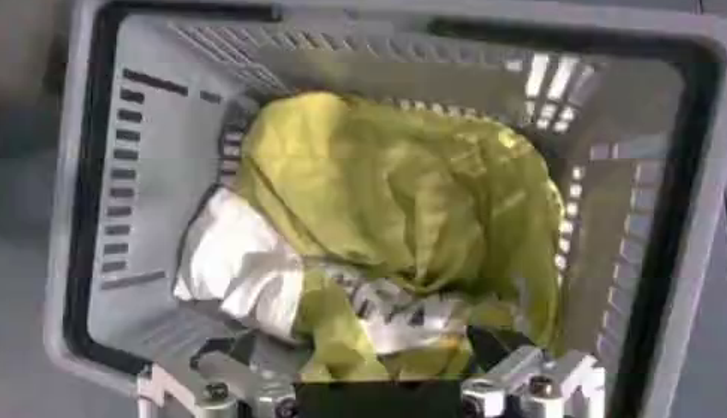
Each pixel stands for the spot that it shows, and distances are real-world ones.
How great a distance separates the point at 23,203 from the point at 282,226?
357 mm

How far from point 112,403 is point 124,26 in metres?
0.410

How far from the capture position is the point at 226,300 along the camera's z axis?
0.417m

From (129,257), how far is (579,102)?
1.187ft

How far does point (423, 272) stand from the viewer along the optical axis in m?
0.412

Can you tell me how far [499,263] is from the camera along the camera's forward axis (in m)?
0.410

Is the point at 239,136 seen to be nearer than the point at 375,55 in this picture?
No

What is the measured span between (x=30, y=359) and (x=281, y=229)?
38.6 centimetres

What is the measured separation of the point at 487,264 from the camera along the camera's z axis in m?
0.418

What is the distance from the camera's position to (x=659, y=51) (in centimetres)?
26.3

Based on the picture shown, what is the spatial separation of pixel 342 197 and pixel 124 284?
0.636 feet

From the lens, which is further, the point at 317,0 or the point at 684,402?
the point at 684,402

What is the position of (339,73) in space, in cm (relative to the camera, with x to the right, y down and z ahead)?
(-1.9, -10.5, 38.9)

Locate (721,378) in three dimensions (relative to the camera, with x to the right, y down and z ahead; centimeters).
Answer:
(31.1, 14.8, 43.4)

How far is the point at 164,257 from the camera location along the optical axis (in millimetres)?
430

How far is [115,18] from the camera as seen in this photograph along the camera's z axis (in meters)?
0.344

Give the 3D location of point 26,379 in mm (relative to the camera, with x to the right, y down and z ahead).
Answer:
(-405, 205, 565)

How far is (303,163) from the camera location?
43.1 centimetres

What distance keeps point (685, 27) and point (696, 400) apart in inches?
13.70

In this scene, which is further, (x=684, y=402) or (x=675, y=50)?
(x=684, y=402)

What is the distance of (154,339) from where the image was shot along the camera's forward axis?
0.396 m
